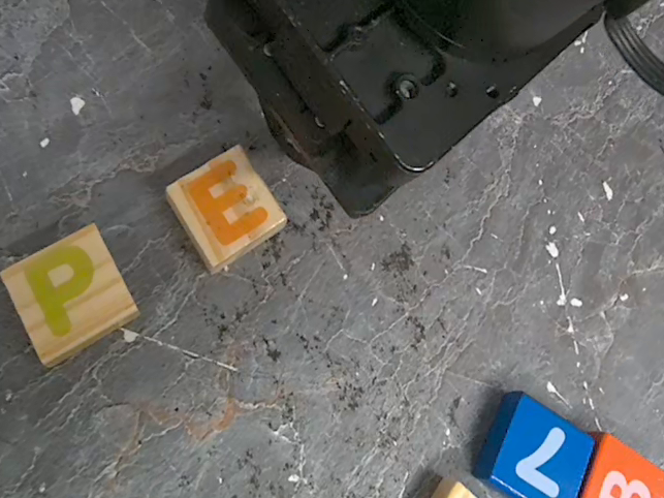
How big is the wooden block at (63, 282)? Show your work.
Physical size: about 3.0 cm
Edges: (46, 248), (93, 341)
Apparent size = sqrt((93 - 46)^2 + (341 - 248)^2) = 104 px
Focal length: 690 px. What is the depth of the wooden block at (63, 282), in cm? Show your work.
Depth = focal length * physical size / apparent size = 690 * 3.0 / 104 = 19.9 cm
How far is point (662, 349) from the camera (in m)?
0.267
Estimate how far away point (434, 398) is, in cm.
24.0
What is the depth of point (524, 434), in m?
0.228
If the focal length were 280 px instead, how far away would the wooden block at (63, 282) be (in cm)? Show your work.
Depth = focal length * physical size / apparent size = 280 * 3.0 / 104 = 8.1 cm
